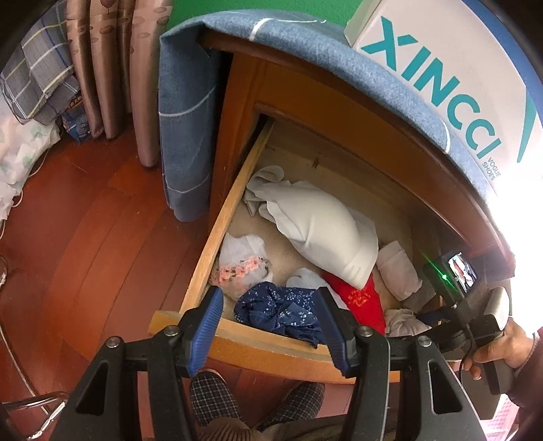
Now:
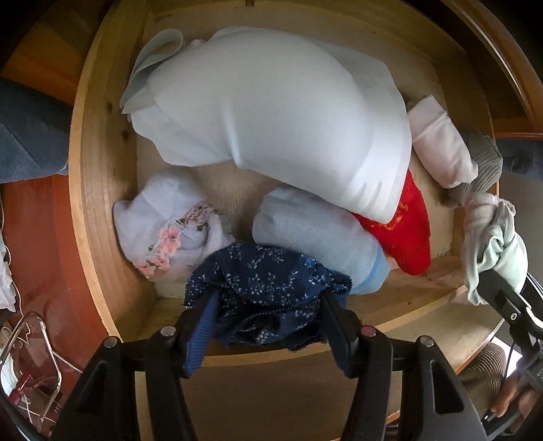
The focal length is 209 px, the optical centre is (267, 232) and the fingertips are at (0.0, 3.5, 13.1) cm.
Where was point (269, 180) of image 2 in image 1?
[302, 262]
